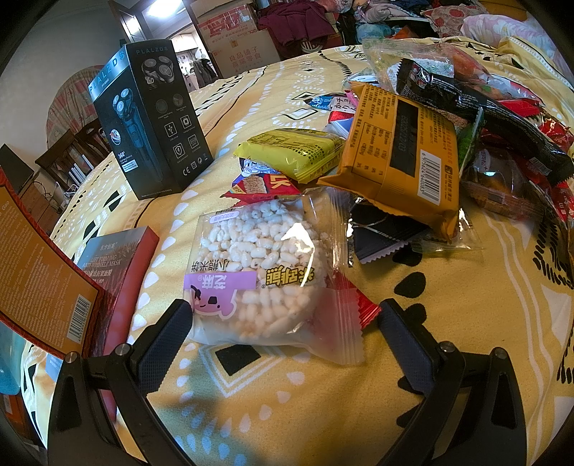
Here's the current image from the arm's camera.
what depth is pixel column 439, row 139 at
Give it in inches.
3.9 inches
Depth reading at pixel column 231, row 113? Give it in inches.
14.2 inches
Say the depth of pixel column 450, row 257. Give it in inches.
3.7 inches
Camera distance of pixel column 272, row 95? Give it in inches.
14.4 inches
Which would the camera see as farther away: pixel column 156, row 309 or pixel column 155, row 387?
pixel column 156, row 309
Say the depth of pixel column 346, row 98. Give it in inches.
8.0 inches
how far is pixel column 155, row 387 from pixel column 450, row 257 in real life
Give it in inches.
6.1 inches
